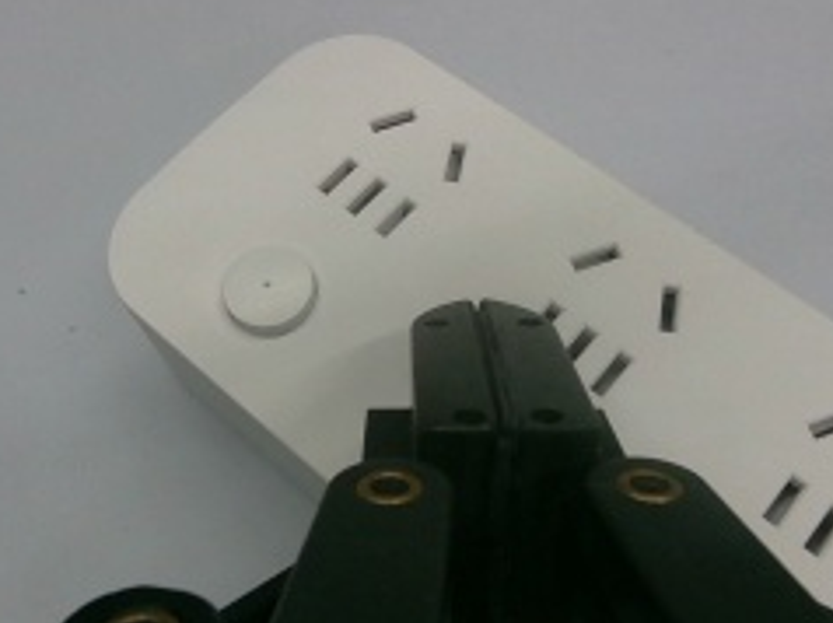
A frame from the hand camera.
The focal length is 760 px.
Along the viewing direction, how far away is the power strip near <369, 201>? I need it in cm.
12.3 cm.
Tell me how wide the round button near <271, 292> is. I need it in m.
0.014 m.
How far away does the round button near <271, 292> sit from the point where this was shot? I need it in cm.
11.5 cm.
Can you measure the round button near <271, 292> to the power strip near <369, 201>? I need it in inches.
0.9 in.
